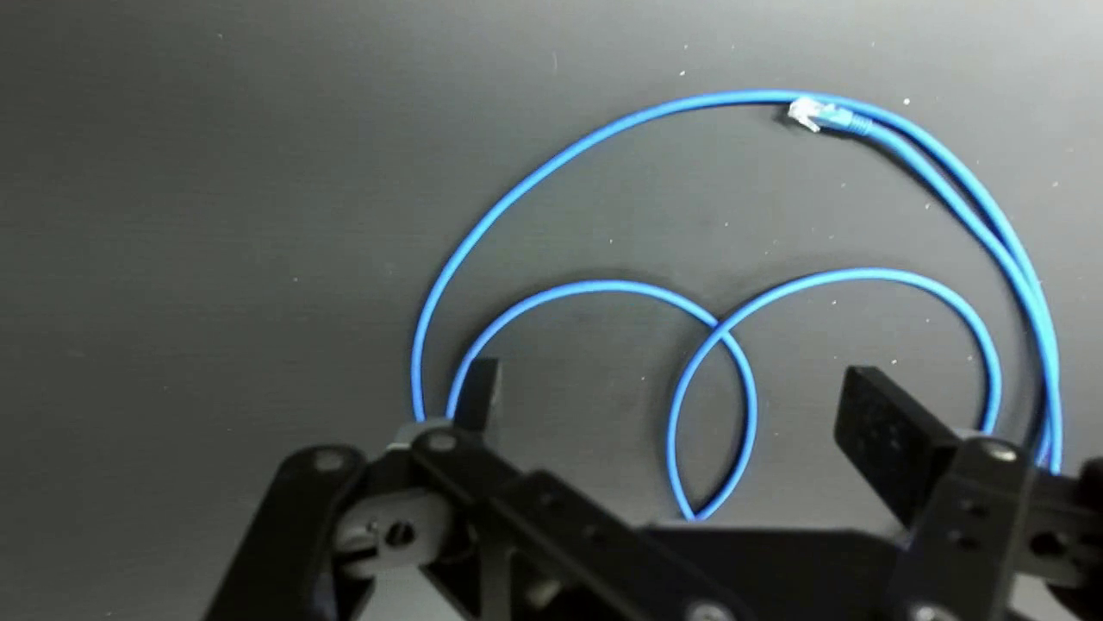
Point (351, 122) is 0.0 cm above the table.
